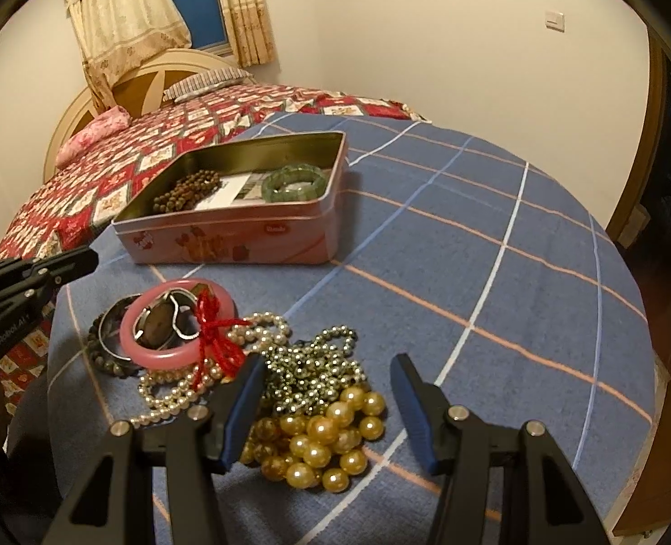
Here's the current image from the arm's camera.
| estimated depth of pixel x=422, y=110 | 55.1 inches |
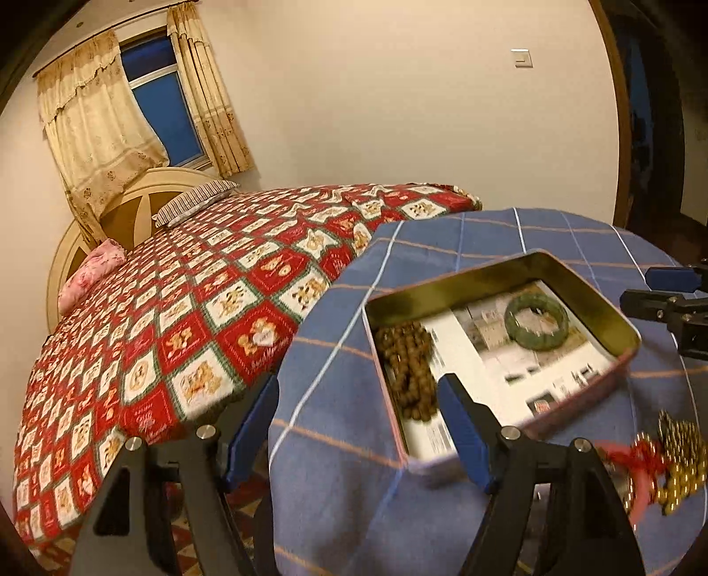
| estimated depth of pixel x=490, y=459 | 2.5 inches |
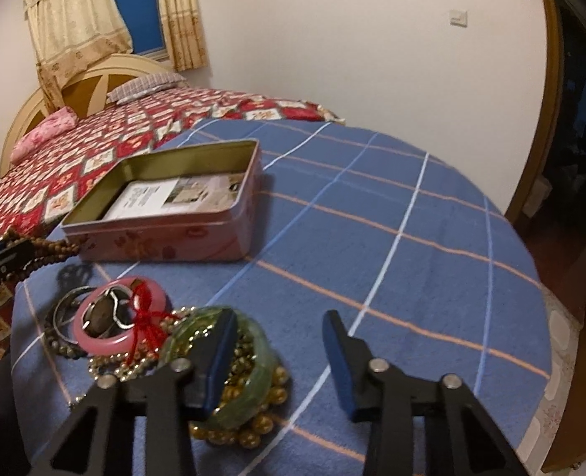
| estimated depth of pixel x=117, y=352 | 4.6 inches |
